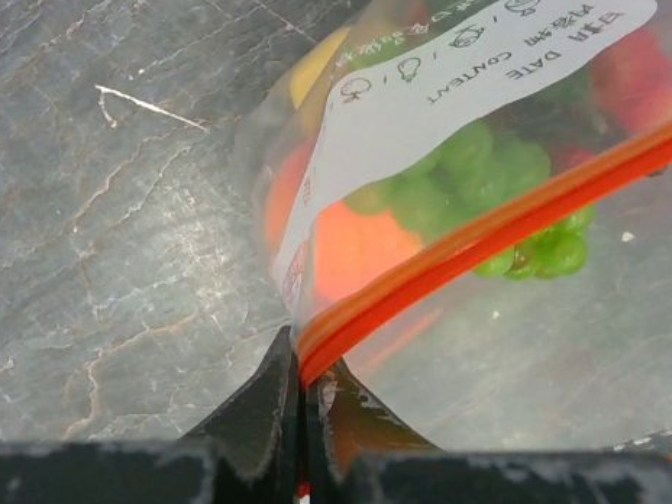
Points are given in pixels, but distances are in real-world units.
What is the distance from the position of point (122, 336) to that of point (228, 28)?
0.200 meters

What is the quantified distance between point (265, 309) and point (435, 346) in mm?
115

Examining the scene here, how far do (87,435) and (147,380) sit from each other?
58mm

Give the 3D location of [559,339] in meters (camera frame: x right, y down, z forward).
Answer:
(0.150, 0.059, 0.384)

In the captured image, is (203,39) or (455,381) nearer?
(203,39)

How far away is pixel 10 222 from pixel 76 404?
0.126m

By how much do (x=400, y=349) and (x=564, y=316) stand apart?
111 mm

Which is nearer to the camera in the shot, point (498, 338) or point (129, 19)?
point (129, 19)

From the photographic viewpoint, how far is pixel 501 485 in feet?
0.105

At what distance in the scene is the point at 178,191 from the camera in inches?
13.38

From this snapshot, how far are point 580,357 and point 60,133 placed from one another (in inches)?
14.27

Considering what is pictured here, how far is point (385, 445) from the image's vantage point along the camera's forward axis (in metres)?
0.075

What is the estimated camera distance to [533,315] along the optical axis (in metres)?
0.378

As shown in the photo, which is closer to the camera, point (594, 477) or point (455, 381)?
point (594, 477)

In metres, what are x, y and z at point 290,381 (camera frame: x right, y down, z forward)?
(-0.008, 0.024, 0.104)

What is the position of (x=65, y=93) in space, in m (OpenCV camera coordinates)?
(-0.157, -0.092, 0.322)

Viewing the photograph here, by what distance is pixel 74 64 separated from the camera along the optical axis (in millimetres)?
319

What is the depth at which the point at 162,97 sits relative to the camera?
0.327 m

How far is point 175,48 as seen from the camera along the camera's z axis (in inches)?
12.67

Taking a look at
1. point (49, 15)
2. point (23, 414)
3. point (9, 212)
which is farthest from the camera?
point (23, 414)

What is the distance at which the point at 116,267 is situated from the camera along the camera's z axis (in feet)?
1.137

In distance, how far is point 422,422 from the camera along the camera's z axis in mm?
389

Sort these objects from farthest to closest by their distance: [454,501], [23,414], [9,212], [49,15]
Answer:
[23,414] → [9,212] → [49,15] → [454,501]
